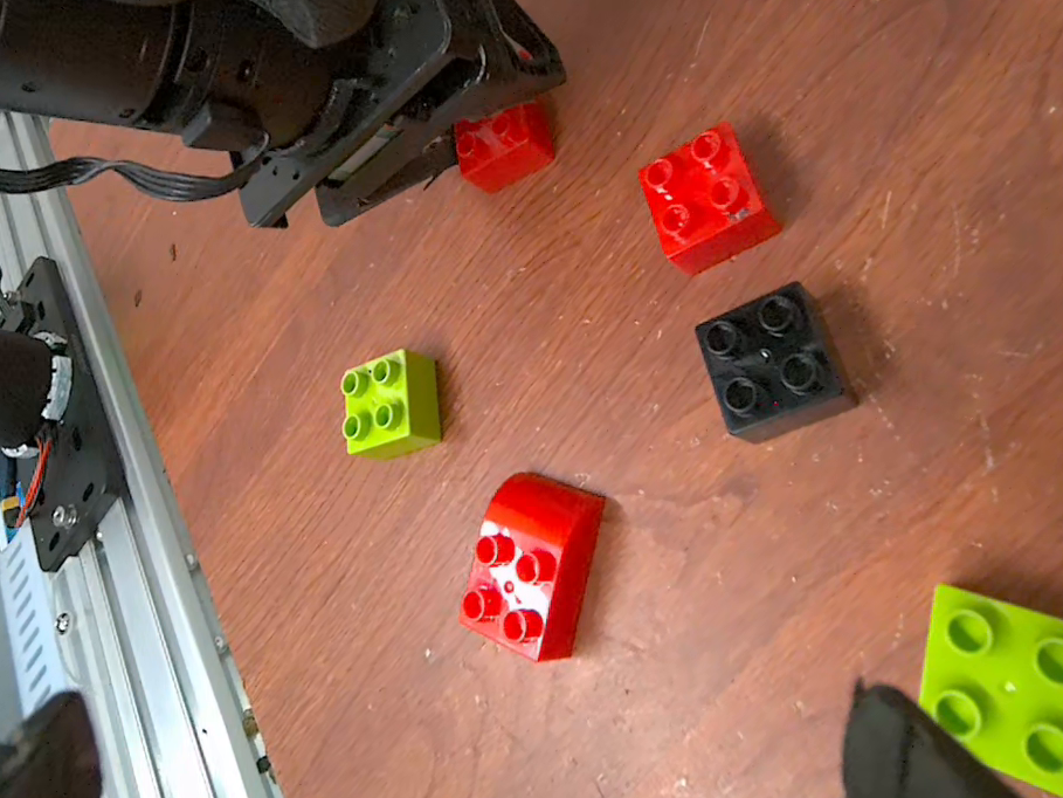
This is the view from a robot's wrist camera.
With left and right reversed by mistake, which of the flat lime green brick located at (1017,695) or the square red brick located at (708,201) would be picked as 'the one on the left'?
the flat lime green brick

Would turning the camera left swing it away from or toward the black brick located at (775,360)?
away from

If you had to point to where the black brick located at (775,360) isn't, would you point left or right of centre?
left

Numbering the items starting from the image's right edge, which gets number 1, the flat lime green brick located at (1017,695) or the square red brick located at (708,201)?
the flat lime green brick

